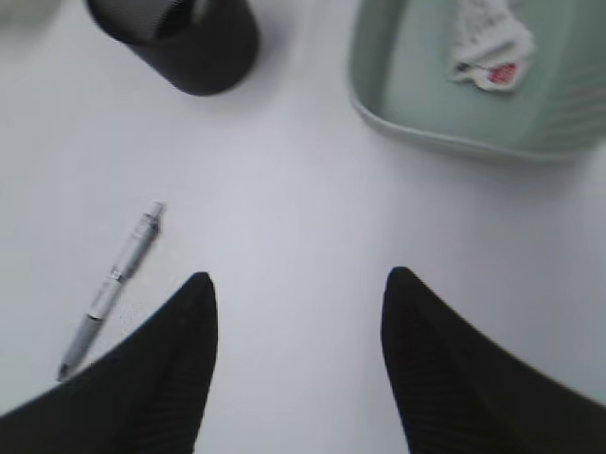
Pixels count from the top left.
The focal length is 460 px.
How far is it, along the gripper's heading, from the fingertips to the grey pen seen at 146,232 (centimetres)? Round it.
20 centimetres
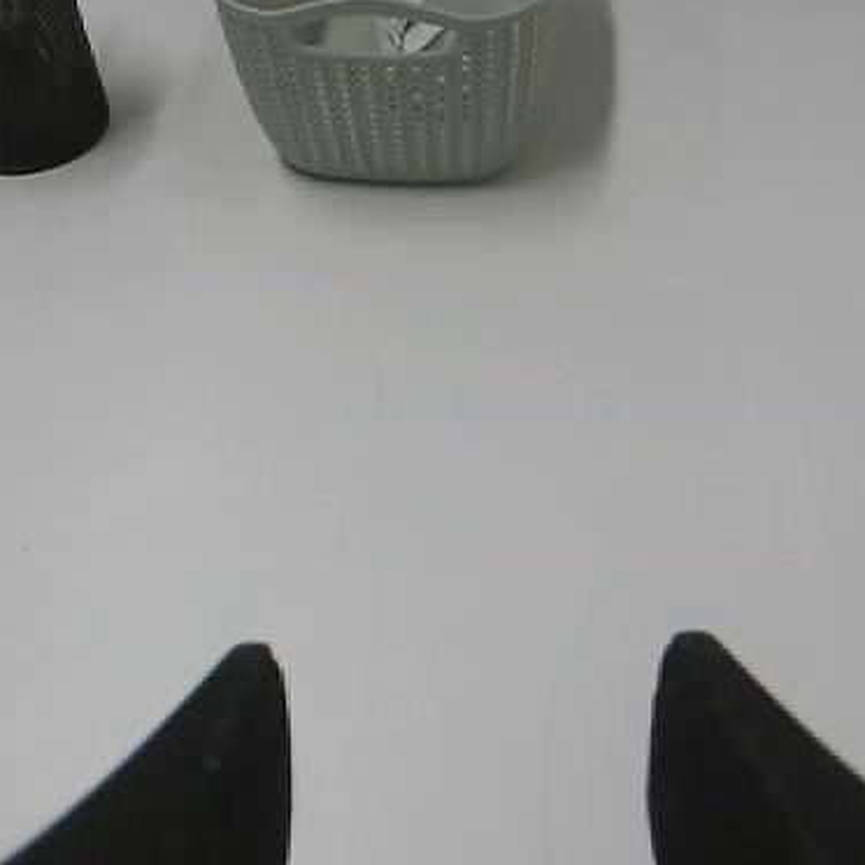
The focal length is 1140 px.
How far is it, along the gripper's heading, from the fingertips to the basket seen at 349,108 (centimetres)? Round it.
41 centimetres
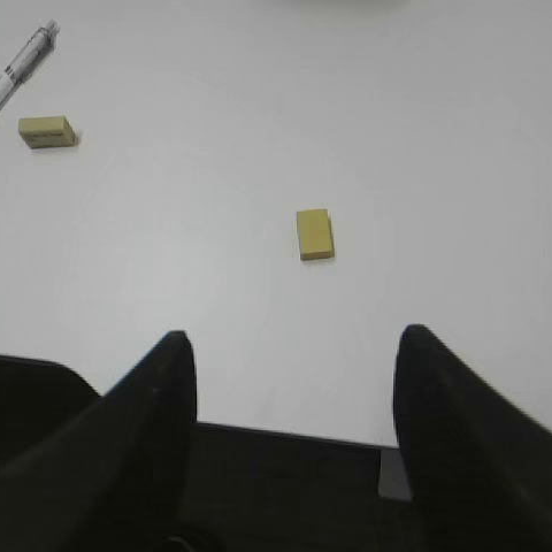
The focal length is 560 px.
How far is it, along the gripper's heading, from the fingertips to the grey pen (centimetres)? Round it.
37 centimetres
